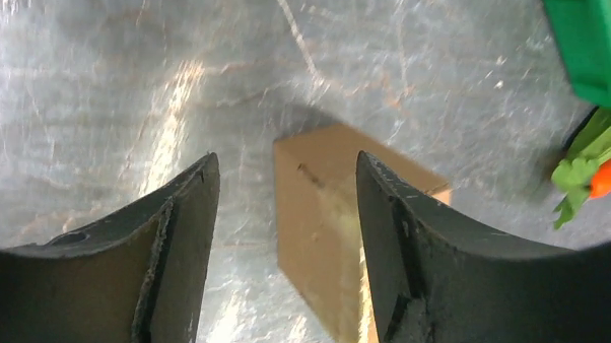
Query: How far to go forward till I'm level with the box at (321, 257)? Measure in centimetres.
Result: 0.8 centimetres
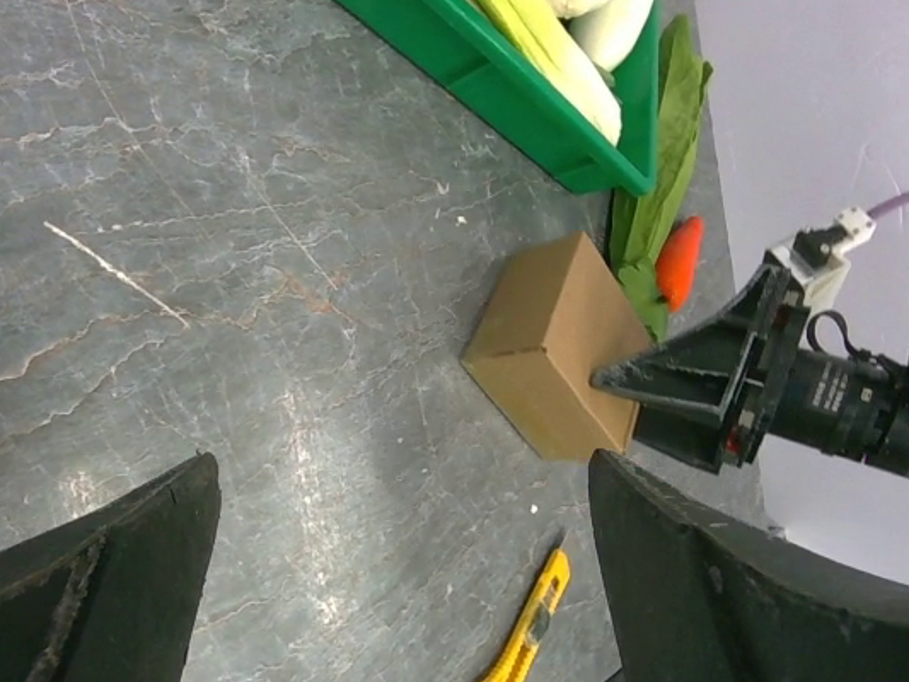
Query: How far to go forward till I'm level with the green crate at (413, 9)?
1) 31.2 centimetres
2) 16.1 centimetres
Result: 1)
